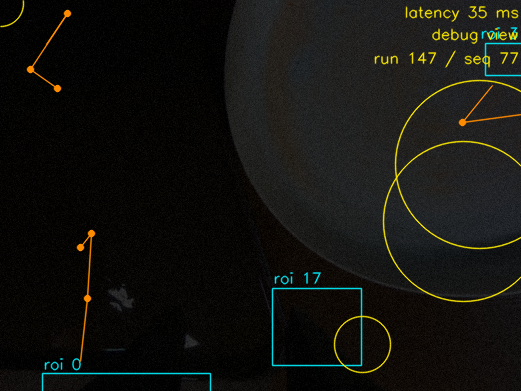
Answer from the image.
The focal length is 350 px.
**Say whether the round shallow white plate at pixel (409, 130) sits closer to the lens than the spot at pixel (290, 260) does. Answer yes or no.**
yes

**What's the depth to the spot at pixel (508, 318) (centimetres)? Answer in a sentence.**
I'd estimate 19.4 centimetres.

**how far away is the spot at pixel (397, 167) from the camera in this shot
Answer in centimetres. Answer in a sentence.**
The spot at pixel (397, 167) sits about 18.2 centimetres away.

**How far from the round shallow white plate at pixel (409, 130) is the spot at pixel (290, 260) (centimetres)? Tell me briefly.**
9.9 centimetres or so.

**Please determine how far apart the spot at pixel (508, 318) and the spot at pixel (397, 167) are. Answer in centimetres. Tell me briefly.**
Approximately 10.0 centimetres.

